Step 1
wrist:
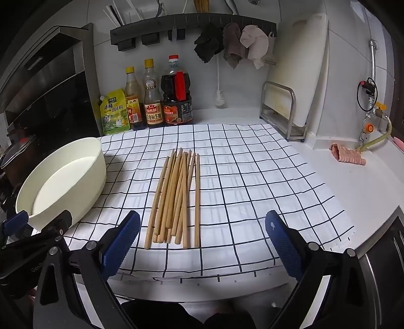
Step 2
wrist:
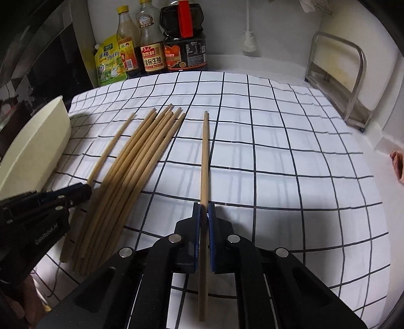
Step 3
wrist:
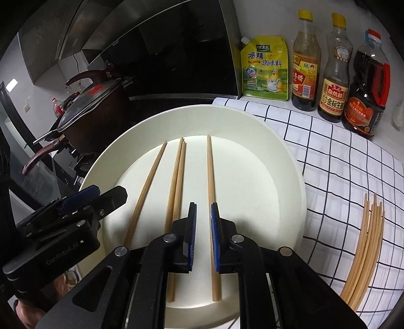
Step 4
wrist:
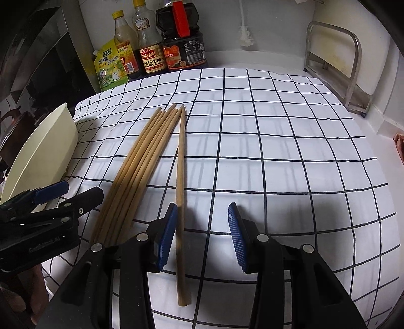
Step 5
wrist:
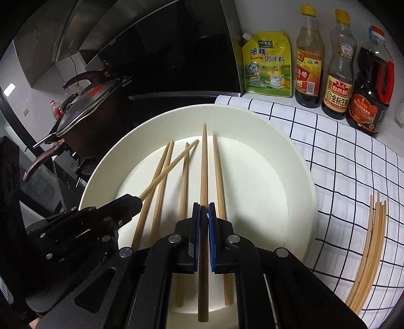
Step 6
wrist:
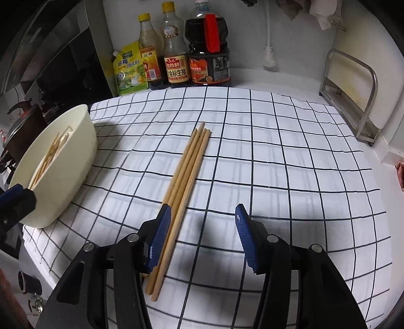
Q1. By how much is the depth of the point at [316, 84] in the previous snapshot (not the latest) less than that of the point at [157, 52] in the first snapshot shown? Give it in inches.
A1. 7.8 inches

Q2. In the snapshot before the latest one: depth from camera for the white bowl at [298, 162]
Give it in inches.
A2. about 5.2 inches

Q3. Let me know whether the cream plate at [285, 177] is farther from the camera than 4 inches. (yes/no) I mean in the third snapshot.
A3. yes

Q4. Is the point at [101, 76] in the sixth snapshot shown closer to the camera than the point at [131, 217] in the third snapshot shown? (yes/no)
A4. no

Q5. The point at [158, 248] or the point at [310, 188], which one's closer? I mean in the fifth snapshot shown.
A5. the point at [158, 248]

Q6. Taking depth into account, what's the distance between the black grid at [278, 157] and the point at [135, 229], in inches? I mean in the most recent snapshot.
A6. about 8.0 inches

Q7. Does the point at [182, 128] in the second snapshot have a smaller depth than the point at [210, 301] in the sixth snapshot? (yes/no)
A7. no

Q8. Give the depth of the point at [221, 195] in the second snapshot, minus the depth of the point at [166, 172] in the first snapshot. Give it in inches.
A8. -7.4 inches

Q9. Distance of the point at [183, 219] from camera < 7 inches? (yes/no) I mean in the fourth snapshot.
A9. yes

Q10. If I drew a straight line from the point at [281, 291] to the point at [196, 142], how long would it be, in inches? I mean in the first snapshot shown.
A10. about 15.8 inches

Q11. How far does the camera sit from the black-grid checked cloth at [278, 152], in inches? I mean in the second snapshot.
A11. about 6.4 inches

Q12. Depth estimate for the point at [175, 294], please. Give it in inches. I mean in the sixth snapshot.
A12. about 4.3 inches

